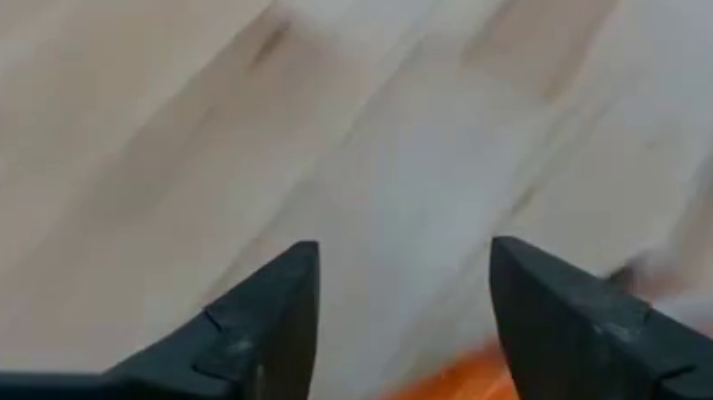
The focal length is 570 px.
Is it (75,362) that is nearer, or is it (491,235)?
(75,362)

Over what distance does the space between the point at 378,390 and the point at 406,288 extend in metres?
0.03

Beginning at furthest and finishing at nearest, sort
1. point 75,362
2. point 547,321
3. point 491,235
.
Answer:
point 491,235, point 75,362, point 547,321

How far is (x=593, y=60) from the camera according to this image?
0.17 meters

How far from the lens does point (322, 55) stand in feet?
0.54

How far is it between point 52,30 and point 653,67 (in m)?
0.18

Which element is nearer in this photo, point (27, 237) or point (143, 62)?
point (27, 237)

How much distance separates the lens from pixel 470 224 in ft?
0.49

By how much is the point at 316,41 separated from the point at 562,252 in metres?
0.09

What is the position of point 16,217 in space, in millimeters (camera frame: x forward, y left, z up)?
(138, 83, -4)

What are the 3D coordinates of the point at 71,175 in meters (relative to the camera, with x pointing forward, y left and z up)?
(0.143, 0.072, 0.006)

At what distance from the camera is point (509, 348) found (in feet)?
0.32

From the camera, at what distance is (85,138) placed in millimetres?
147

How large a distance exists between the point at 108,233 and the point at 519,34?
0.426ft

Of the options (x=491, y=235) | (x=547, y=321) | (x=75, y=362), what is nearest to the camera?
(x=547, y=321)

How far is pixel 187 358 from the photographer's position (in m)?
0.06

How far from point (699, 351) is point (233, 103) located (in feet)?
0.41

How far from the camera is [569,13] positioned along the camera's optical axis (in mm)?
178

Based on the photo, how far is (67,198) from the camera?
141 mm

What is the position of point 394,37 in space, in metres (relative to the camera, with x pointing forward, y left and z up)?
(0.168, -0.011, 0.049)

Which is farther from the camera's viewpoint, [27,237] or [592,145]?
[592,145]

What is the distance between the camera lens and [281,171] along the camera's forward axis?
0.15 meters

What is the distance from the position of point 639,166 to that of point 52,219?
0.16 meters
